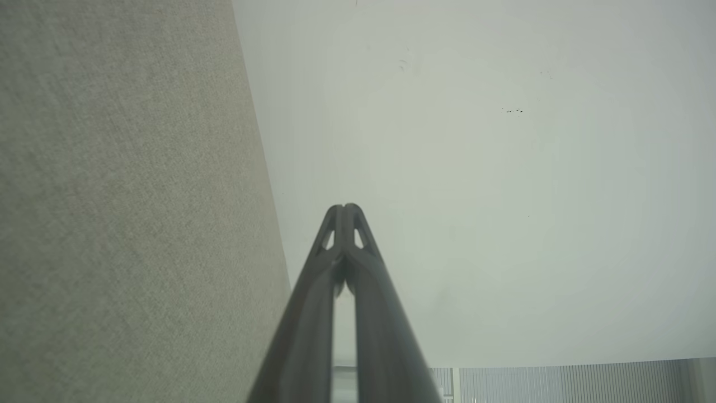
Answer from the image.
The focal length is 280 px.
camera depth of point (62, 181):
12.7 centimetres.
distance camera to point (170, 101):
20.0 centimetres.
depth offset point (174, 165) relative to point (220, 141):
-6.6 centimetres.
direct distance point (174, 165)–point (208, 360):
18.2 centimetres.
